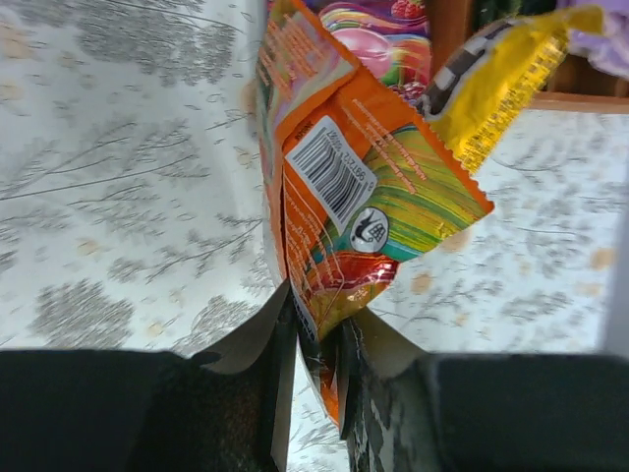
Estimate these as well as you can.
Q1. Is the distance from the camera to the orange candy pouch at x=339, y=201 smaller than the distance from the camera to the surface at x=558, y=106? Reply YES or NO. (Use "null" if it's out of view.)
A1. YES.

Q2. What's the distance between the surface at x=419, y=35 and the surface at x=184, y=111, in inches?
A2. 7 inches.

